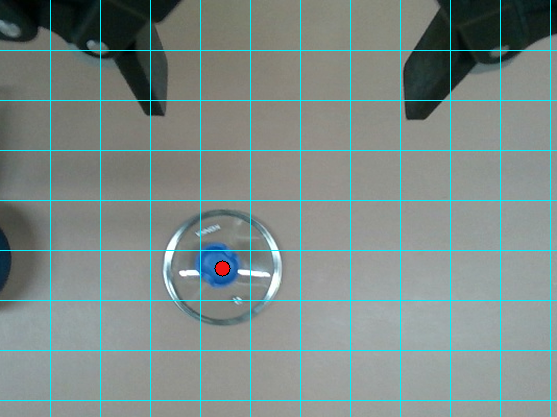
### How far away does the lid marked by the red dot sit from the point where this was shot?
Approximately 550 mm

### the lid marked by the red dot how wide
Approximately 176 mm

